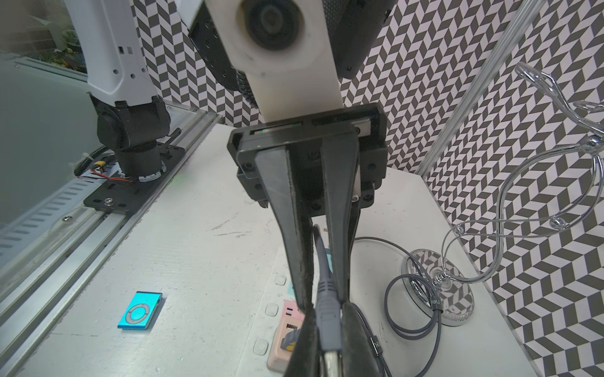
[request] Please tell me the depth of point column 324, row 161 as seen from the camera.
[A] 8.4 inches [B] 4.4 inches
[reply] [B]
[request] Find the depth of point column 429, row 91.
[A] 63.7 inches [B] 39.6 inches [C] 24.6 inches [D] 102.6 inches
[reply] [C]
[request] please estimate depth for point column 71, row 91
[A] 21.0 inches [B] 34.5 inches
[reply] [A]
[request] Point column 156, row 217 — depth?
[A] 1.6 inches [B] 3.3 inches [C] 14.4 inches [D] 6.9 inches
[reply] [C]
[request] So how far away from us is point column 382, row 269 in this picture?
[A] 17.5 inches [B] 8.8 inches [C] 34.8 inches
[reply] [A]
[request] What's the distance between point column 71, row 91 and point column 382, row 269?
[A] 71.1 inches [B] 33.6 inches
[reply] [B]
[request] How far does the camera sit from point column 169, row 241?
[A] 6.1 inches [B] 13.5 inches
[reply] [B]
